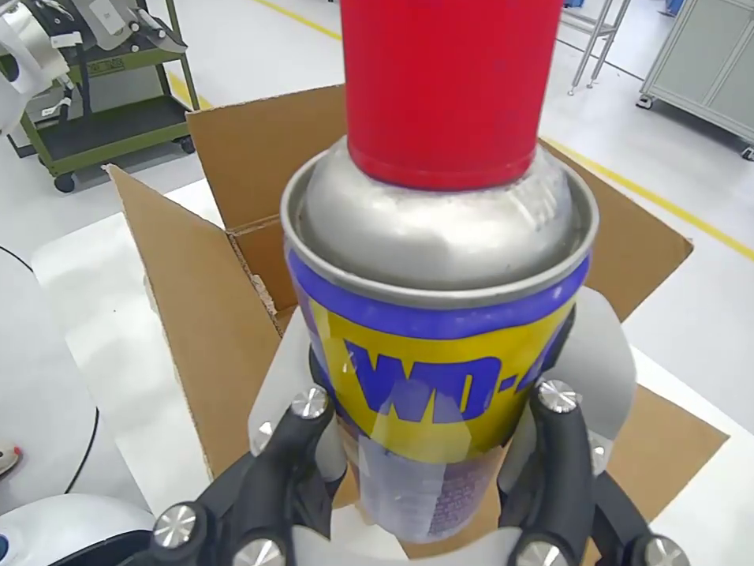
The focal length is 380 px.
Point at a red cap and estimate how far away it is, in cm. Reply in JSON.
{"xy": [446, 36], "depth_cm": 5.0}
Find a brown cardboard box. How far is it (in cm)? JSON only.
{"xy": [222, 285], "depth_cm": 30.5}
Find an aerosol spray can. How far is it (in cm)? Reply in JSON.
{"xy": [439, 238], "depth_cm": 6.2}
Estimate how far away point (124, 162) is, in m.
1.562
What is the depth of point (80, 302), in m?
0.503
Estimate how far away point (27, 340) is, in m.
1.046
